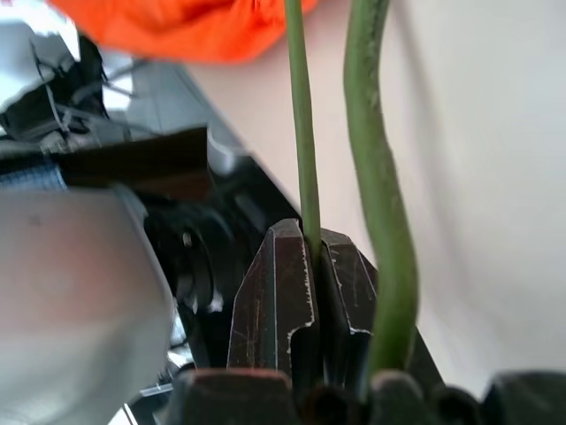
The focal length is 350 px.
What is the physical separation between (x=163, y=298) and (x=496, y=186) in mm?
196

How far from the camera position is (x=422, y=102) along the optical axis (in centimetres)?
12.3

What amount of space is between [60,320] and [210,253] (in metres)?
0.117

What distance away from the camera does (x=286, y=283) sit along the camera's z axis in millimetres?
64

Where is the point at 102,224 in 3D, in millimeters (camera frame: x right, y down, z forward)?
(-124, 9, 242)

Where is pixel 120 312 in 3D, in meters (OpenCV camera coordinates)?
(-0.095, 0.061, 0.208)

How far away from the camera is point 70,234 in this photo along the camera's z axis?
0.227 m

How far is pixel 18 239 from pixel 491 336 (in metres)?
0.254

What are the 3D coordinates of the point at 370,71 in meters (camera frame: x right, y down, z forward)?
(0.018, -0.028, 0.069)

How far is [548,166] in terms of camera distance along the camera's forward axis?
0.324ft

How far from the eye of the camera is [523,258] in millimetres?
108

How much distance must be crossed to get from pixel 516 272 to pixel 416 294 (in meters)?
0.071

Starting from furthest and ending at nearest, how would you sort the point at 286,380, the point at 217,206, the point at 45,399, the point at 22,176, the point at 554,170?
the point at 22,176 → the point at 217,206 → the point at 45,399 → the point at 554,170 → the point at 286,380

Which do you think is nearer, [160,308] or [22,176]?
[160,308]

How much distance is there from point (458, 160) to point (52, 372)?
21.7cm

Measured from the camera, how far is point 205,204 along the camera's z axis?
33.2 cm

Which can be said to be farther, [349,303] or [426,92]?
[426,92]

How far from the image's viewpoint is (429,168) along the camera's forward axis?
0.415 ft

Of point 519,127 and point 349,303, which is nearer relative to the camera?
point 349,303

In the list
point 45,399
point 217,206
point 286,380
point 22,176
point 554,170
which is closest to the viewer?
point 286,380

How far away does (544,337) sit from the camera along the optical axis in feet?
0.356

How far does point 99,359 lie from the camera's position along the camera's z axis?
0.196 m
